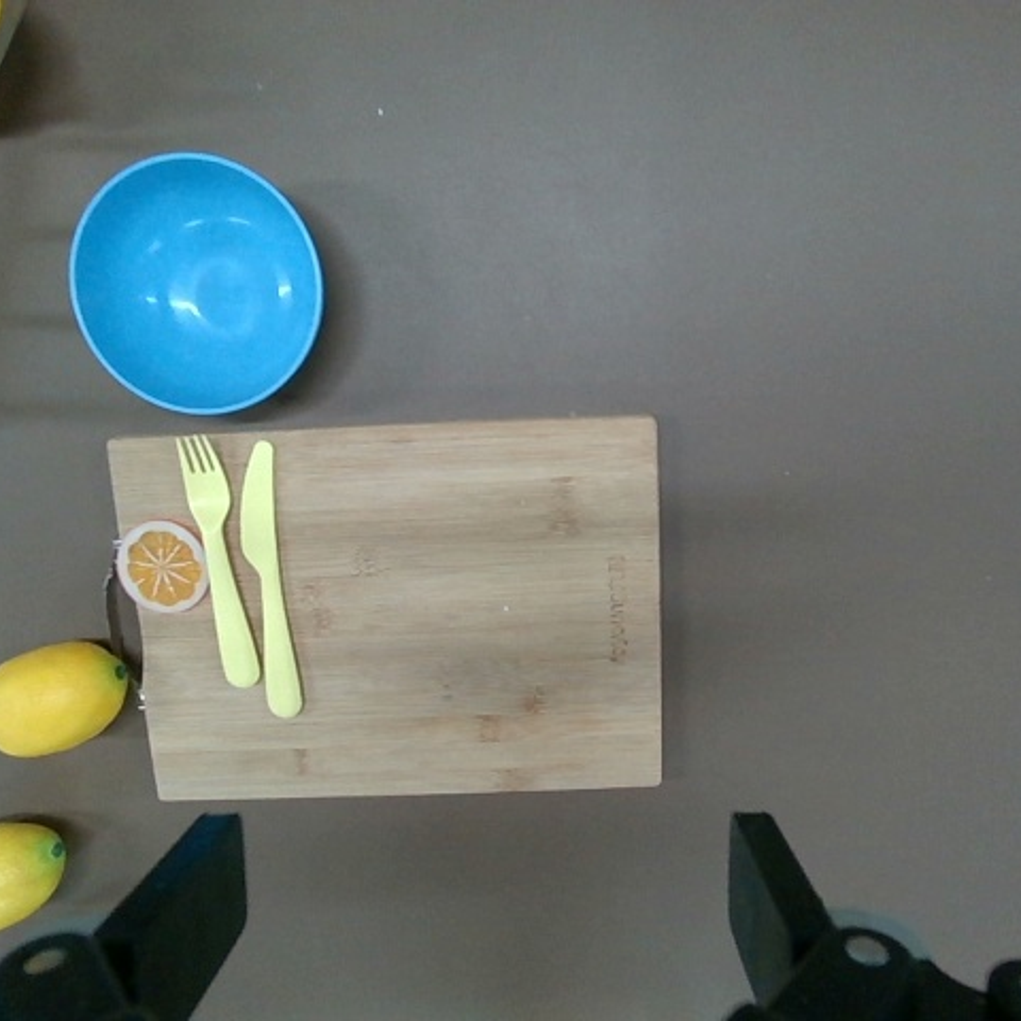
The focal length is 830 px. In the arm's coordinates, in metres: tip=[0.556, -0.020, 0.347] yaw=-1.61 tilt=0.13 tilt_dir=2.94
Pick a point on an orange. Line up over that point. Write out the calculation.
Orange: at (162, 562)
Where the gripper would land: (535, 499)
Gap right in the image ≈ -0.227 m
Gap up in the image ≈ -0.034 m
Image right, in the arm's axes = (cos(yaw), sin(yaw)) = (cos(-1.61), sin(-1.61)) = (-0.039, -0.999)
Image up, in the arm's axes = (-sin(yaw), cos(yaw)) = (0.999, -0.039)
Move = gap right × image right + gap up × image up = -0.227 × (-0.039, -0.999) + (-0.034) × (0.999, -0.039) = (-0.025, 0.228) m
New position = tip + move = (0.556, -0.020) + (-0.025, 0.228) = (0.531, 0.208) m
Length of the move = √((-0.025)² + 0.228²) = 0.229 m
Already lined up (within 0.02 m)? 0.229 ≥ 0.02, so no
